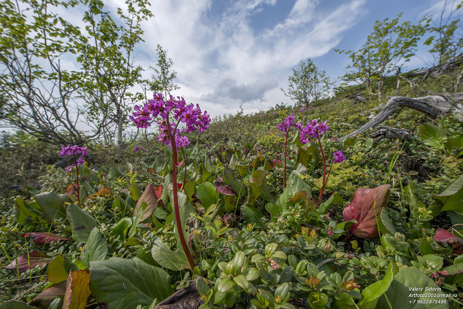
* **the large green leaf at x=94, y=247 z-depth:** 41.8 cm.
* **the red flower stem at x=175, y=195-the red leaf at x=366, y=210 closer to camera:** The red flower stem.
* **the red flower stem at x=175, y=195 longest dimension:** 28.6 cm.
* **the glossy green leaf at x=80, y=223 distance to camera:** 49.5 cm.
